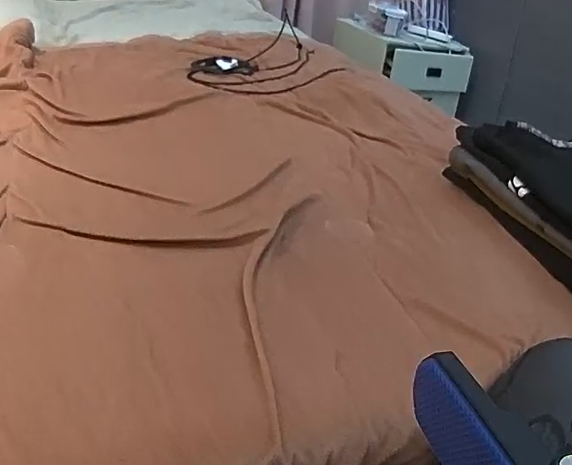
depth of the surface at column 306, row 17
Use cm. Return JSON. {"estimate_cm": 182.6}
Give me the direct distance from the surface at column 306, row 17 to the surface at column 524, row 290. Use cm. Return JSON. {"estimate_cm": 156.5}
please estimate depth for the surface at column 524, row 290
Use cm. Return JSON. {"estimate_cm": 53.1}
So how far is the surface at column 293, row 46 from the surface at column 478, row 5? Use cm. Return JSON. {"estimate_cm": 100.9}
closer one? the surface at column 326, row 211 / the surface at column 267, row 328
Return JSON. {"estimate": "surface at column 267, row 328"}
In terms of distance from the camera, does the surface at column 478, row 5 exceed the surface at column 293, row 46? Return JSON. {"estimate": true}
